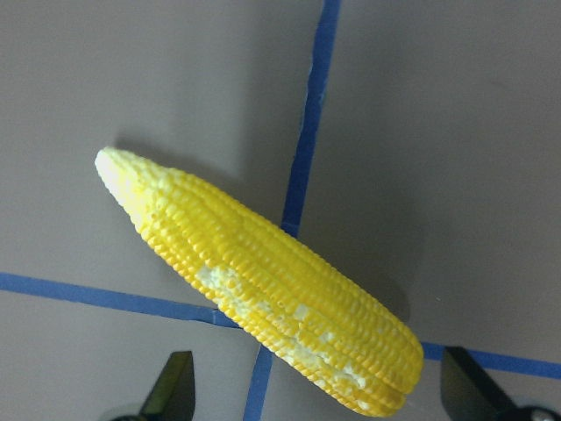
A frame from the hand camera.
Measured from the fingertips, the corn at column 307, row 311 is 2.5 centimeters away.
